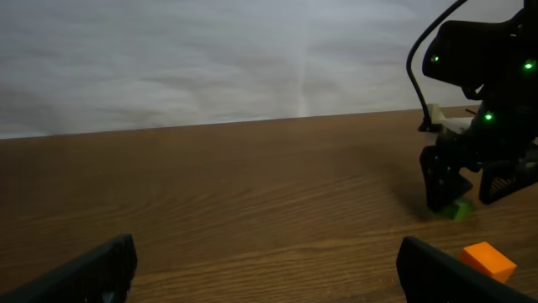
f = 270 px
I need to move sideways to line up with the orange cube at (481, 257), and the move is 18 cm to the right.
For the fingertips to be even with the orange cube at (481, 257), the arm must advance 10 cm.
